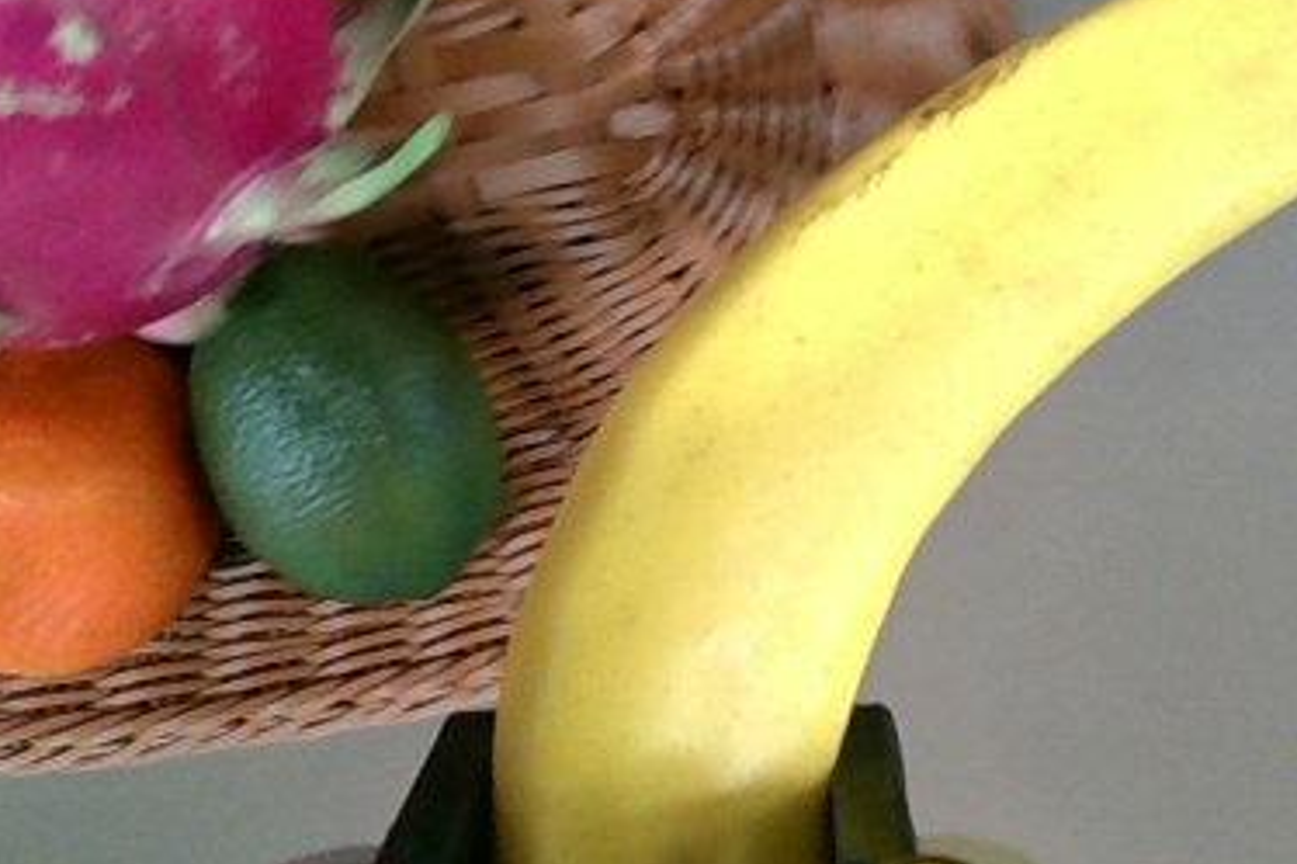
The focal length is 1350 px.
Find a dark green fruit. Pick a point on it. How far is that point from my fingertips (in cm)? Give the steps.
Where the fingertips would meet: at (665, 775), depth ≈ 16.4 cm
Dark green fruit: at (351, 435), depth ≈ 27.0 cm
Ahead = object depth - fingertip depth = 27.0 - 16.4 = 10.6 cm
Right of the fingertips ≈ -7.0 cm
Down from the fingertips ≈ -3.0 cm
Distance = √(ahead² + right² + down²) = √(10.6² + (-7.0)² + (-3.0)²) = 13.1 cm
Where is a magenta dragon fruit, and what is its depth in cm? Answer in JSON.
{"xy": [15, 71], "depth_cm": 19.2}
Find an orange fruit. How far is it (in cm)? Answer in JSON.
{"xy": [36, 504], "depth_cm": 26.6}
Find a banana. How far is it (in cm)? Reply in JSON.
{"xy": [920, 456], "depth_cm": 13.9}
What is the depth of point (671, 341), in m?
0.144
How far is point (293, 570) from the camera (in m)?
0.281
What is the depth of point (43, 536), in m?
0.267
